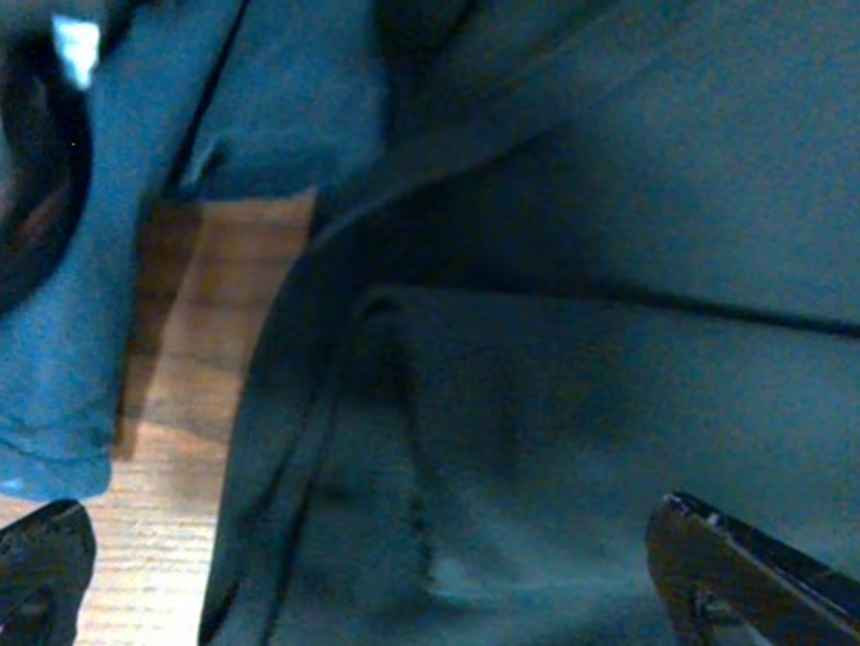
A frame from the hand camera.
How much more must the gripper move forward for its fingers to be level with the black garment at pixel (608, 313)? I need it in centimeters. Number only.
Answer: 6.9
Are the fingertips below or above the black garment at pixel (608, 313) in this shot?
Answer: Below.
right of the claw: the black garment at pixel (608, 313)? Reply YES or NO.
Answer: YES.
